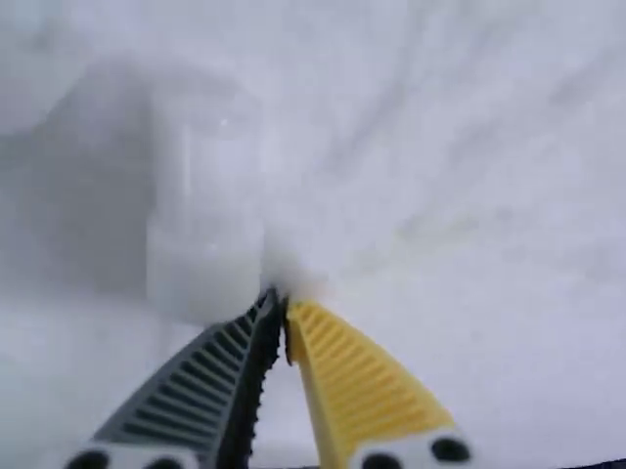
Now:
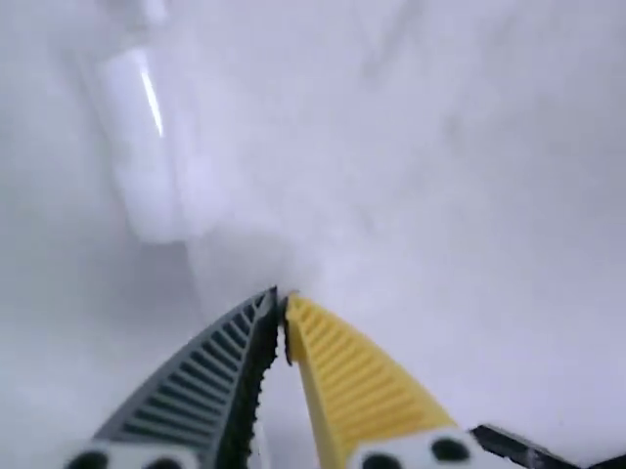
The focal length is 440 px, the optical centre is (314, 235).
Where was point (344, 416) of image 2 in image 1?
moved
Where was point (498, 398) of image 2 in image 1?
hidden
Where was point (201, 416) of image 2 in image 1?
on the gripper
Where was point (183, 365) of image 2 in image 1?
on the gripper
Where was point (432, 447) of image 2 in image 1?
on the gripper
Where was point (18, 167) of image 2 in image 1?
out of view
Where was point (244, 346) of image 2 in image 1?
on the gripper
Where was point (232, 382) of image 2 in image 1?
on the gripper
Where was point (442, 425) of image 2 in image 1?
on the gripper
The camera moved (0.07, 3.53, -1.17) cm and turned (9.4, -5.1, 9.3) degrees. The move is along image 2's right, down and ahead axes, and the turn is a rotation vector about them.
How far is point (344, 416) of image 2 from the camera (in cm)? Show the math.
Same point in image 1: it moved, so can't triangulate
Estimated depth ≈ 8.7 cm
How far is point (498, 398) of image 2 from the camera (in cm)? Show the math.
Same point in image 1: hidden, so can't triangulate
Estimated depth ≈ 16.2 cm
